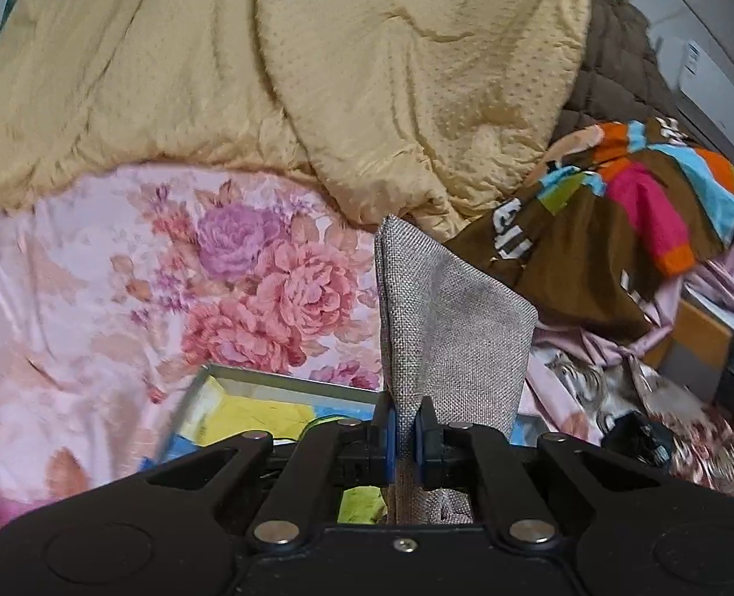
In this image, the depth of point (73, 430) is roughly 27.9 centimeters.
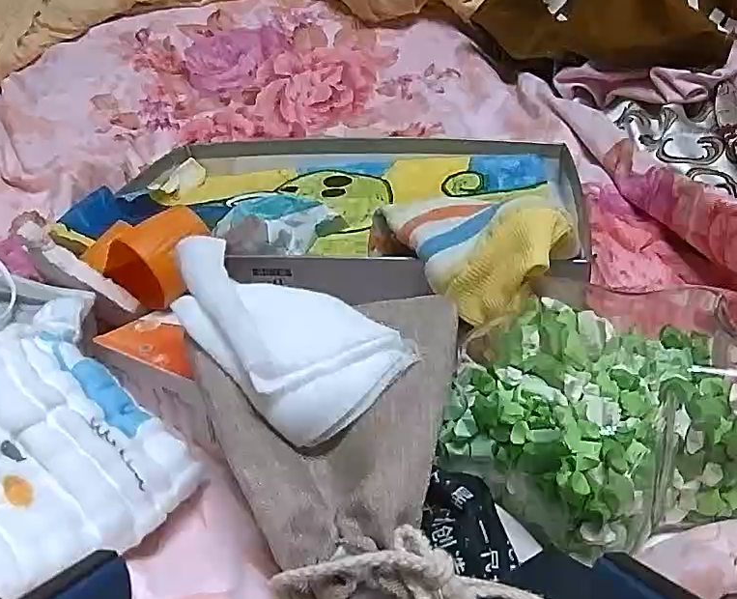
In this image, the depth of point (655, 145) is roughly 59.3 centimeters.
